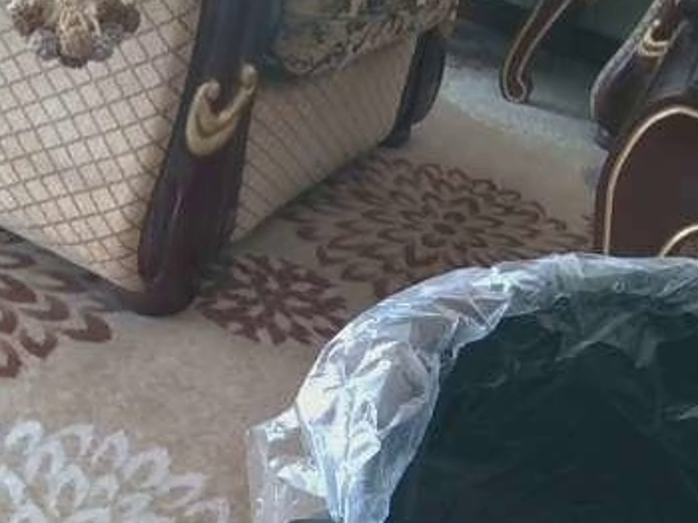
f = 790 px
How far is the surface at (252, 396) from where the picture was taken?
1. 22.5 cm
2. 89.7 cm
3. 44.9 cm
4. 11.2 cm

2.

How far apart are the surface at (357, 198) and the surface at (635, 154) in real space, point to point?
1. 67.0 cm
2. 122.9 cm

1.

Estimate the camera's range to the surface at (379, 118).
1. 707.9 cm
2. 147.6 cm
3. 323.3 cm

2.

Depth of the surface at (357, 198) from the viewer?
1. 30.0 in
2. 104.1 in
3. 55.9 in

3.

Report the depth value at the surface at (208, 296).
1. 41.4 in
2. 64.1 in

1.

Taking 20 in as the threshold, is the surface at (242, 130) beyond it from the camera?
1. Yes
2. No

1.

